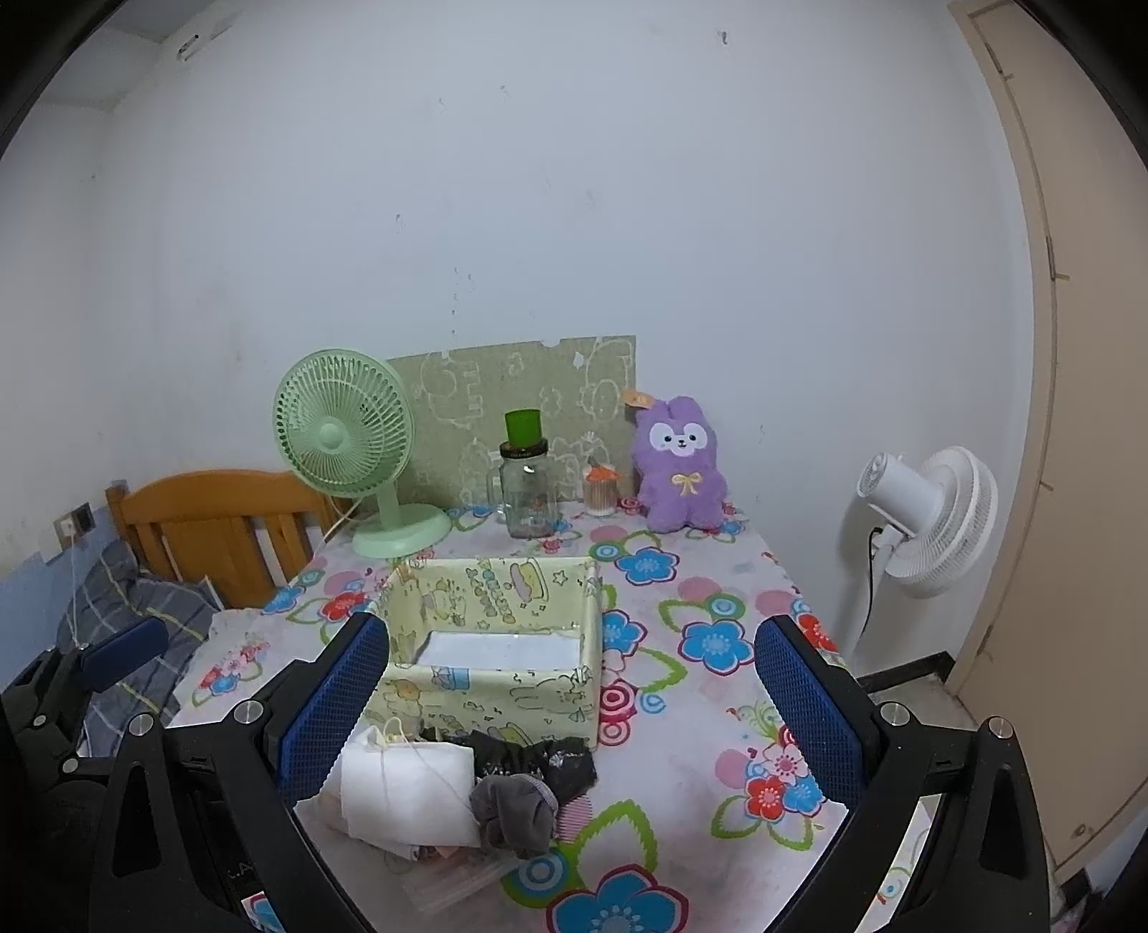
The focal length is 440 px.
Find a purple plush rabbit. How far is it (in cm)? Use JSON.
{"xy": [675, 442], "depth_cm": 66.1}
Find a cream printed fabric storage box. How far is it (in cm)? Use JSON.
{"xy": [547, 597], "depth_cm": 42.0}
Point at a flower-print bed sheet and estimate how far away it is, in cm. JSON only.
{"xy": [703, 821], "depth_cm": 23.7}
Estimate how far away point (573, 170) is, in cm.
58.9
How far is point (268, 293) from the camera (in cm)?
65.4
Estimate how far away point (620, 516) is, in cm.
71.7
